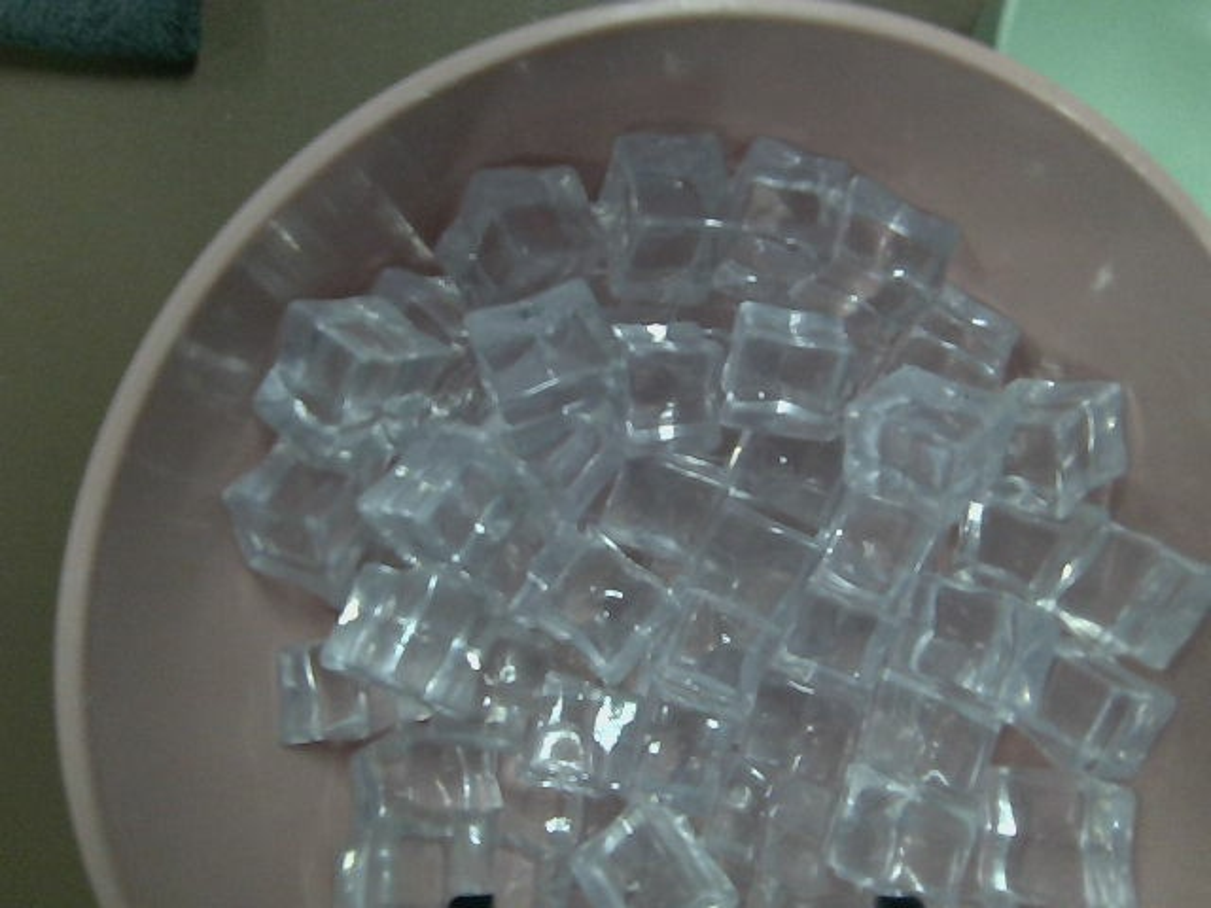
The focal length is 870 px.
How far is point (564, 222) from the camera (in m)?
0.161
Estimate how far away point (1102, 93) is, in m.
0.226
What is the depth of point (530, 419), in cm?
16.4
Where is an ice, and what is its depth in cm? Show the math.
Position in the image: (523, 235)
Opposite edges: (437, 256), (587, 205)
Span in the image = √((587 - 437)² + (256 - 205)²) = 158 px
Physical span ≈ 2.9 cm
Distance from the camera = focal length × physical span / span in the image = 870 × 2.9 / 158 = 16.0 cm
